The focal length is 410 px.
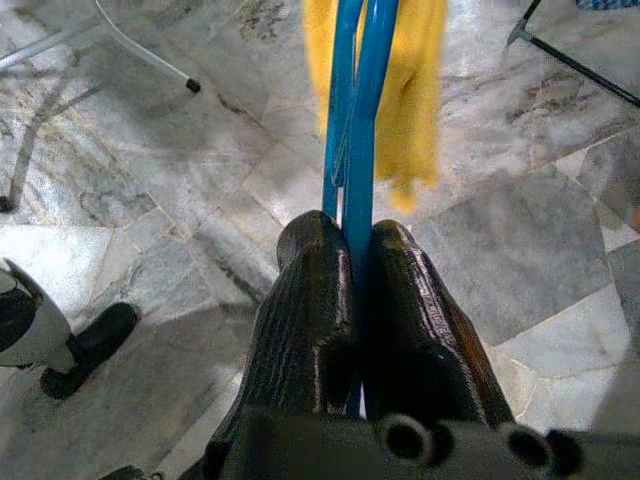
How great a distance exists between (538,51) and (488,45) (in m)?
0.127

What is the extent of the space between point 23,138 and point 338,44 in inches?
37.52

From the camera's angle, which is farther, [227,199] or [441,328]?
[227,199]

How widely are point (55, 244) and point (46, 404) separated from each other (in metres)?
0.283

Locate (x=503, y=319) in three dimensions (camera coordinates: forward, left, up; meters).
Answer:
(0.753, -0.344, -0.155)

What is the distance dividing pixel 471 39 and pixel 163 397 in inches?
41.79

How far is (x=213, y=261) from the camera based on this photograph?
2.534 ft

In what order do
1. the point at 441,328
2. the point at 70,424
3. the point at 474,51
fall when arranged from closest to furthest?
the point at 441,328
the point at 70,424
the point at 474,51

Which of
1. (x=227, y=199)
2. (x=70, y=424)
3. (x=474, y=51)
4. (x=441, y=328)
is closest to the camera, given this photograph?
(x=441, y=328)

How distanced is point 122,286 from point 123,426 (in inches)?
9.35

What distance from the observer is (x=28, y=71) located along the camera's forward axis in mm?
901

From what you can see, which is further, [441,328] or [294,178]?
[294,178]

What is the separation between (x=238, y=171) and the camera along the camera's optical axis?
0.846 m

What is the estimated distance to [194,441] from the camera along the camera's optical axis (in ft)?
2.162

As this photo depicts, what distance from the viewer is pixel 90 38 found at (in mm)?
949

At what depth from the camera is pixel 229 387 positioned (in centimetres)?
69.1

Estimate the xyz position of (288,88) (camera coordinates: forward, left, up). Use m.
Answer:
(0.927, 0.070, 0.338)

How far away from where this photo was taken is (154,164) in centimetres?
83.9

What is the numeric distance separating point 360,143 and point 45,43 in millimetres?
1139

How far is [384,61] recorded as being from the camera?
7.9cm

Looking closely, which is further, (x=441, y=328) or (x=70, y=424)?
(x=70, y=424)

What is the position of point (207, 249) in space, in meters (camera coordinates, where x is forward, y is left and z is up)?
(0.780, 0.214, -0.025)

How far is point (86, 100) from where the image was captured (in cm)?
88.3
